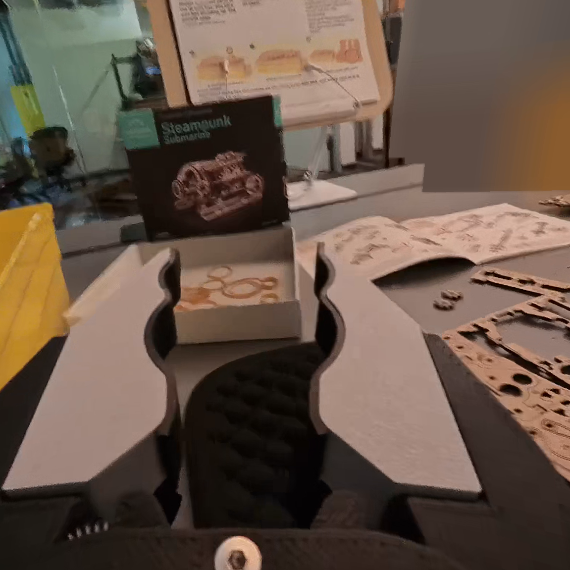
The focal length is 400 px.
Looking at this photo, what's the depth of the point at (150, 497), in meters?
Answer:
0.059
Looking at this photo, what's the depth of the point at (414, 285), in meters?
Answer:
0.370
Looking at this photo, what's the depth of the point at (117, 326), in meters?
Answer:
0.092
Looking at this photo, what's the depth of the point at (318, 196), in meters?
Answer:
0.688
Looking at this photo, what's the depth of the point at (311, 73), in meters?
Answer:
0.590
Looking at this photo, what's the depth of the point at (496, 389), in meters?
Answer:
0.239
